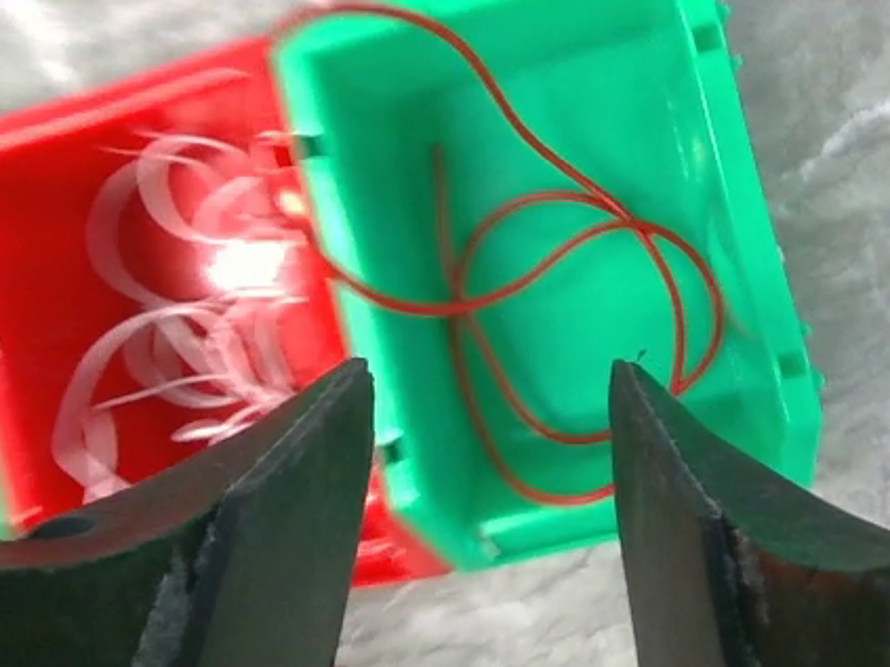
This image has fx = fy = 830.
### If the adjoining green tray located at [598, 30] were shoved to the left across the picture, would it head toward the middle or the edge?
The middle.

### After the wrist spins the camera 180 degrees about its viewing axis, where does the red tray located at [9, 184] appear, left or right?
Right.

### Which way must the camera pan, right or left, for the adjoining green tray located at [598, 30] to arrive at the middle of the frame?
Right.

